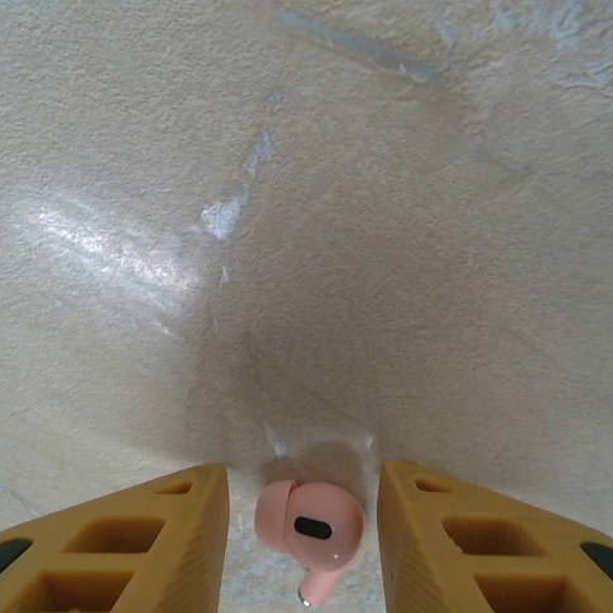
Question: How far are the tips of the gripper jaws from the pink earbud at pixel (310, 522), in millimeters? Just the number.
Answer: 8

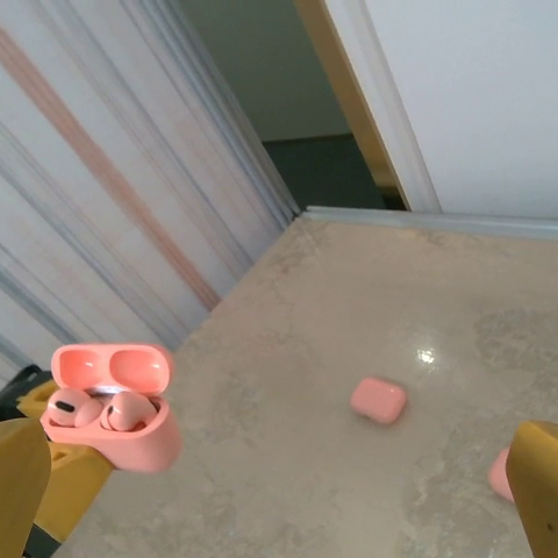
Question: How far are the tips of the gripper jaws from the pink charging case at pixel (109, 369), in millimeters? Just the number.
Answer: 121

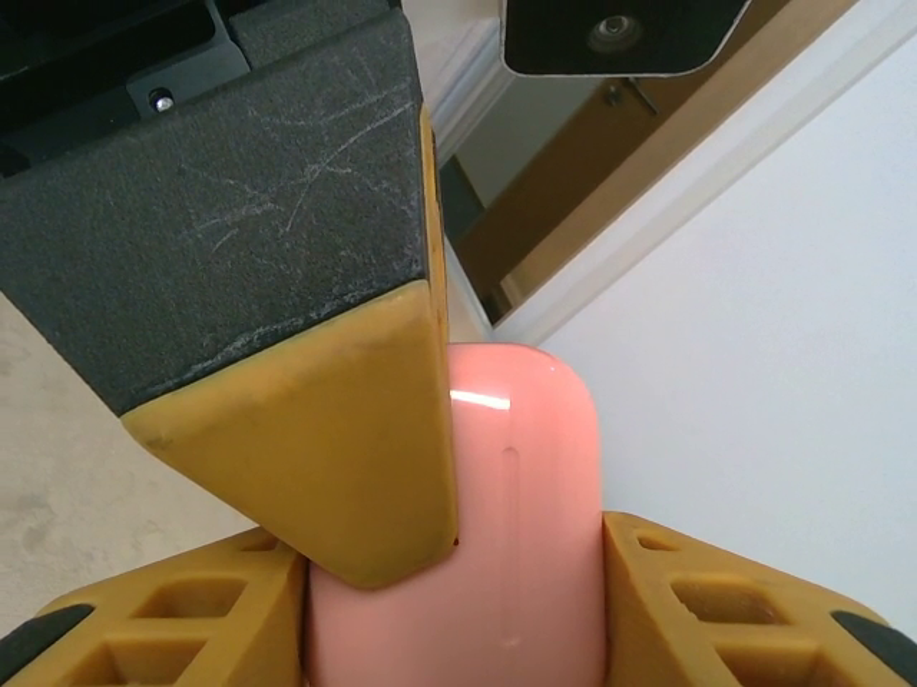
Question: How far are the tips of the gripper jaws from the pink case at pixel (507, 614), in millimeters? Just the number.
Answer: 18

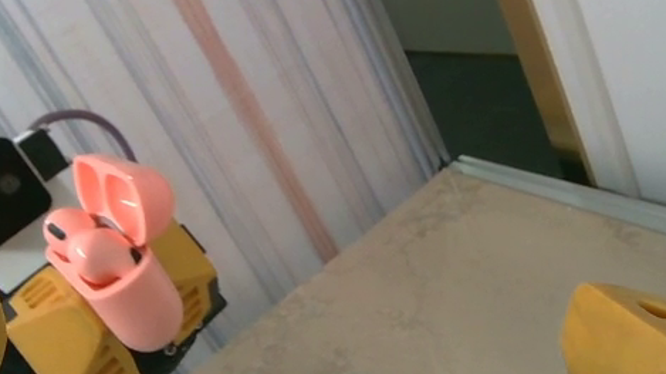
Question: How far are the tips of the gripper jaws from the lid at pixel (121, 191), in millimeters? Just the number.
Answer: 84

